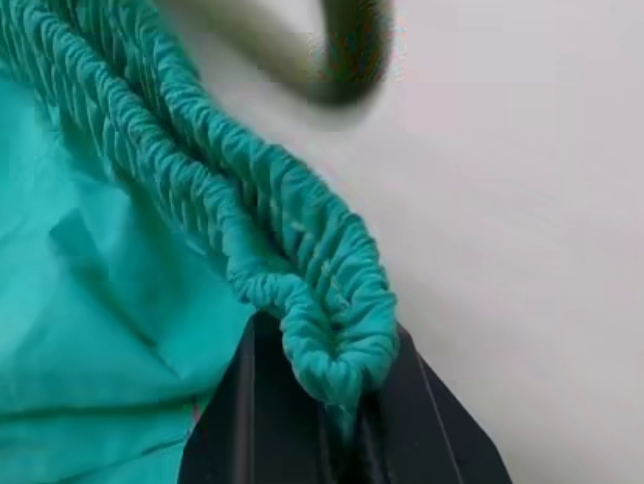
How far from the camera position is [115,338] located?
104mm

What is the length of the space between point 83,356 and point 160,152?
40 mm

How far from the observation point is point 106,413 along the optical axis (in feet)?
0.339

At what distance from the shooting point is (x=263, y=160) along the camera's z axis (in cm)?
8.2

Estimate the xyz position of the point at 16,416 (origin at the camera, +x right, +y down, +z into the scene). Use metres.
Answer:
(-0.055, 0.032, 0.105)

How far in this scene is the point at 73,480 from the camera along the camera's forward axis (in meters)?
0.104

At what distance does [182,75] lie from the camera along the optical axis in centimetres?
9.3

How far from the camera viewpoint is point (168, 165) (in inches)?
3.43

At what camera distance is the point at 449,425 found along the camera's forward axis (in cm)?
6.7

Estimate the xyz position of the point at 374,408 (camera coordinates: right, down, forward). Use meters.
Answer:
(0.006, 0.018, 0.067)

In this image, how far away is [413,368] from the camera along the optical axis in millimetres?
70

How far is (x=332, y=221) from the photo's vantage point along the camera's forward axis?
7.6 centimetres

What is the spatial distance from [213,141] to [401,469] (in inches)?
1.91

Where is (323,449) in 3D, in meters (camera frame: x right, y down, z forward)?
(0.000, 0.021, 0.063)
